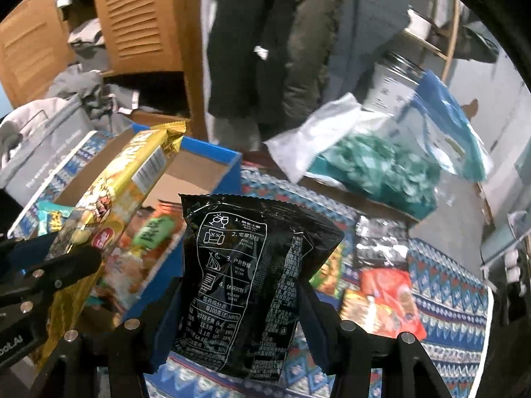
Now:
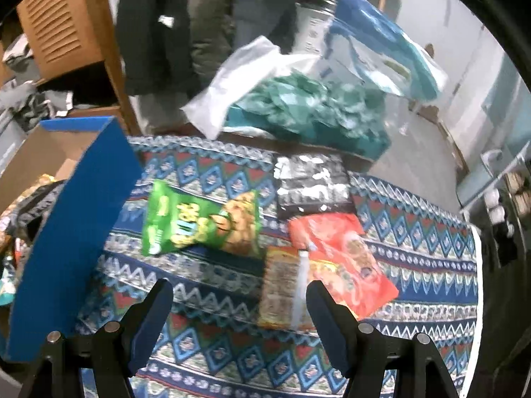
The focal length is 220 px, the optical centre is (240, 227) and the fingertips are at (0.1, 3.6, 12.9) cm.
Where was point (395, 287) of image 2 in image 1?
[424, 330]
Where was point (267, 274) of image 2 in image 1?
[344, 311]
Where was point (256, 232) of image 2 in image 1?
[338, 277]
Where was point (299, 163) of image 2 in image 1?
[376, 225]
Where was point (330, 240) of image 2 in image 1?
[389, 289]
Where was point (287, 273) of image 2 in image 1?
[360, 312]
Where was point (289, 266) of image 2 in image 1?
[362, 307]
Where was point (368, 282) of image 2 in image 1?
[409, 325]
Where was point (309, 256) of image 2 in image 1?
[374, 301]
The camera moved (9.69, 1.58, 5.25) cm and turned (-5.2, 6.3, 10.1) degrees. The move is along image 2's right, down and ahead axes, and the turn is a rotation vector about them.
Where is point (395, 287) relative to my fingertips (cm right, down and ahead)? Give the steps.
In image 1: (424, 330)
Lens distortion: too large to triangulate
Estimated depth ~ 22.0 cm
Right of the camera ~ 19.7 cm
Down from the camera ~ 7.6 cm
Offset = (right, down, depth) - fingertips = (19.7, 7.6, 22.0) - (0.1, 3.6, 12.9) = (19.6, 4.0, 9.1) cm
If I closed now, would that point be between the fingertips? no
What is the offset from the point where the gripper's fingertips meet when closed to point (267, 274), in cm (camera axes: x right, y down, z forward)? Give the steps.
In image 1: (344, 311)
Lens distortion: too large to triangulate
Estimated depth ~ 22.3 cm
Right of the camera = (x - centre x) * depth / focal length = (267 - 240) * 22.3 / 220 = 2.7 cm
Down from the camera = (y - centre y) * depth / focal length = (274 - 227) * 22.3 / 220 = 4.8 cm
Offset = (right, down, depth) - fingertips = (2.7, 4.8, 22.3) - (0.1, 3.6, 12.9) = (2.6, 1.2, 9.4) cm
If I closed now, would that point be between the fingertips? no
